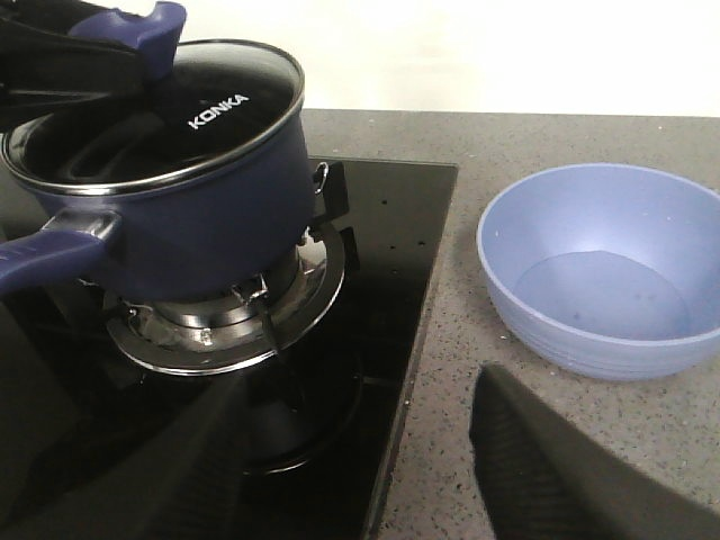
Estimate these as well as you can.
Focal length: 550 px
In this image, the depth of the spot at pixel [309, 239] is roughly 435 millimeters.
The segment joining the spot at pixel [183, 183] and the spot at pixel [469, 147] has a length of 323 millimeters.
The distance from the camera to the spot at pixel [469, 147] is 520 millimeters.
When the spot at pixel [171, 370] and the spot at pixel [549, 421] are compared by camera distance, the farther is the spot at pixel [171, 370].
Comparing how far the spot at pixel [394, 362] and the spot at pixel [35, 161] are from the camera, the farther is the spot at pixel [394, 362].
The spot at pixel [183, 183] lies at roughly 265 millimeters from the camera.
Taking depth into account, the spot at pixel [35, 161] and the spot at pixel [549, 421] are 287 millimeters apart.
